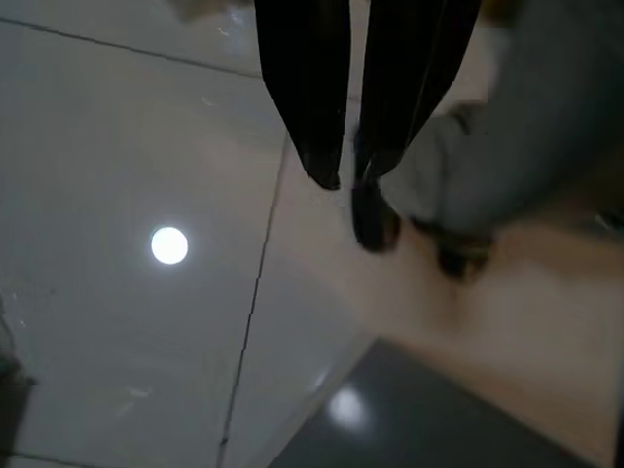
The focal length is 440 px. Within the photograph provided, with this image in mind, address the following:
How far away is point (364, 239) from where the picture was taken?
0.62 meters

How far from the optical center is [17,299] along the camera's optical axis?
56.7cm

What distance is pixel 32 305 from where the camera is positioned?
0.57m

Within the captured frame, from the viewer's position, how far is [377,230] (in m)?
0.60

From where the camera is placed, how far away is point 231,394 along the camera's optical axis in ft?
1.95

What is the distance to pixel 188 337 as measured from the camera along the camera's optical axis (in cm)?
59.4

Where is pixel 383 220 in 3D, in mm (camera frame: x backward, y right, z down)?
(-595, 96, -18)

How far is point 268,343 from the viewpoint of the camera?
2.007 ft

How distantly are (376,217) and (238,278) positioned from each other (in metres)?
0.20

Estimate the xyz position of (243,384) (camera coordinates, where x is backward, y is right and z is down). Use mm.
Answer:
(-608, -94, 207)

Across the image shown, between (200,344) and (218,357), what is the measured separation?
0.099 ft

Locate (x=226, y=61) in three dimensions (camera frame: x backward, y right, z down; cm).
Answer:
(-59.5, -11.6, -23.2)

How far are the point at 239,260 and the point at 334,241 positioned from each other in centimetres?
13.5

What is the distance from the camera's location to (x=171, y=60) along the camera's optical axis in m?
0.58

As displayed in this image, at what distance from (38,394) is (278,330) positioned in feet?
1.05

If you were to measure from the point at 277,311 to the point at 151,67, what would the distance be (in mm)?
367

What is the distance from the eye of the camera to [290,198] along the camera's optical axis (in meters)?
0.62
